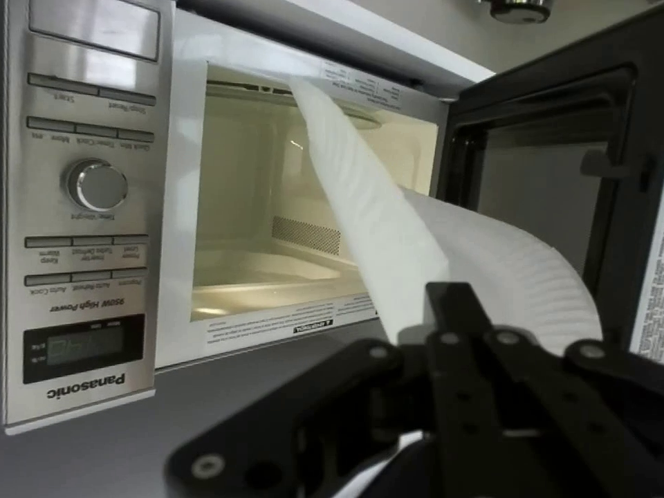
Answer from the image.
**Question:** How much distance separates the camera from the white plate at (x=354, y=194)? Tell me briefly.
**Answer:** About 20.5 centimeters from the camera.

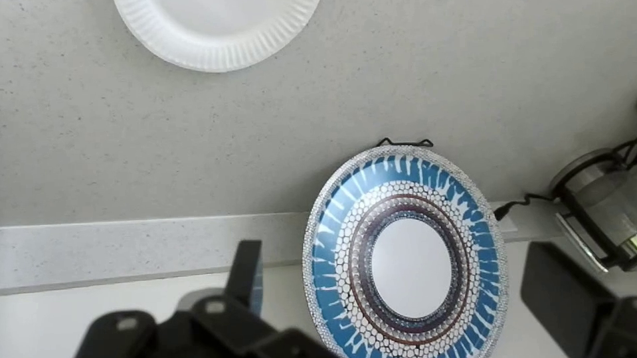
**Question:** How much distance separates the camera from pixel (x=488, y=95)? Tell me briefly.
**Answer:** About 83.4 centimeters from the camera.

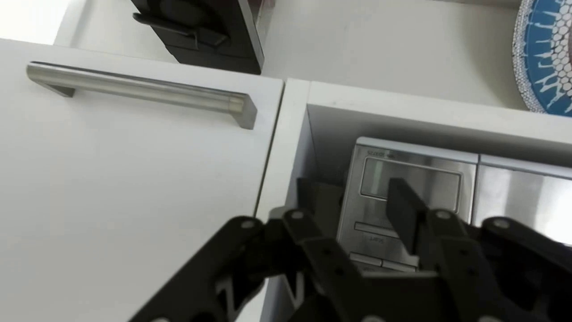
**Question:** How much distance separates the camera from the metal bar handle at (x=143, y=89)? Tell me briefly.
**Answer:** About 23.0 centimeters from the camera.

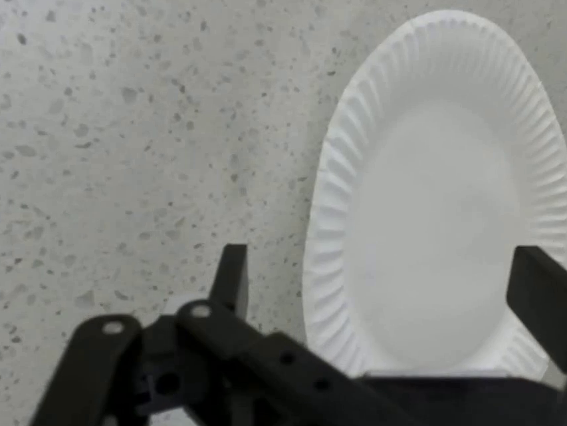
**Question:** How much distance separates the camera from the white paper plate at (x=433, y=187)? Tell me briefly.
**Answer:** About 24.5 centimeters from the camera.

